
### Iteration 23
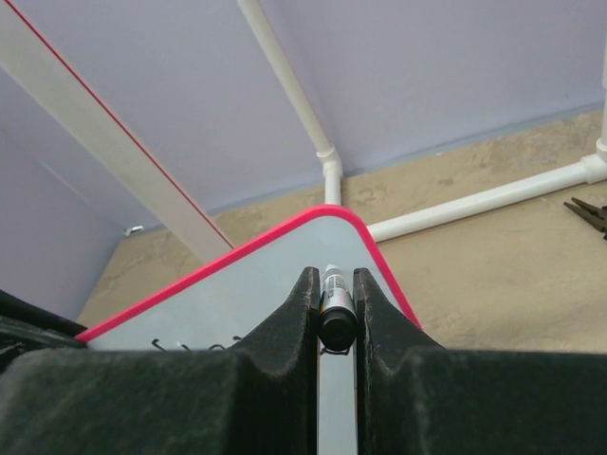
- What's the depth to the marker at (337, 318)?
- It's 0.107 meters away.
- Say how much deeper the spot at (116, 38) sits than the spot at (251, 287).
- The gap is 0.383 meters.

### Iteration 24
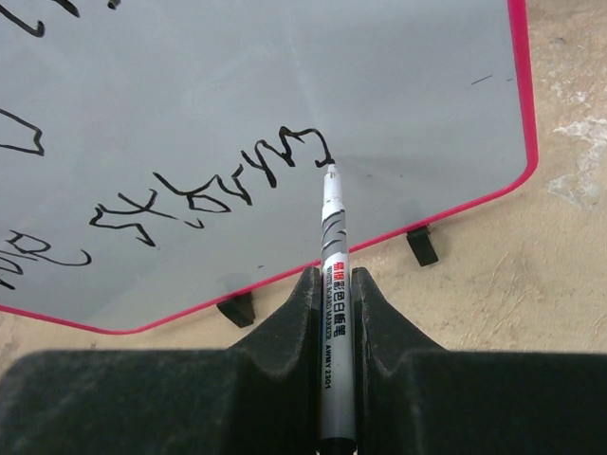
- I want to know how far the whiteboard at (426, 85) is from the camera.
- It's roughly 0.165 meters from the lens.
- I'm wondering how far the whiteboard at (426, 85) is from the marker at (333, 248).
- That's roughly 0.078 meters.
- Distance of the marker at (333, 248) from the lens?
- Depth: 0.151 meters.
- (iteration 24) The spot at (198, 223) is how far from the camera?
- 0.237 meters from the camera.
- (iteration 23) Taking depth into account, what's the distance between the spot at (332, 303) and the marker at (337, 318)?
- About 0.007 meters.
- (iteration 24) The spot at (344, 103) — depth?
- I'd estimate 0.171 meters.
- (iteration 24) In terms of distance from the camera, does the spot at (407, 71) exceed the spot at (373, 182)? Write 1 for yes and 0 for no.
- 0
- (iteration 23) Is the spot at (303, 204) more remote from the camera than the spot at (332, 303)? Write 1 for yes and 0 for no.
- 1
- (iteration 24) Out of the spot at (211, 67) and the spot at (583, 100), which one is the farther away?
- The spot at (583, 100), by depth.
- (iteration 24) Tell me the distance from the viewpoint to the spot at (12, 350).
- It's about 0.460 meters away.
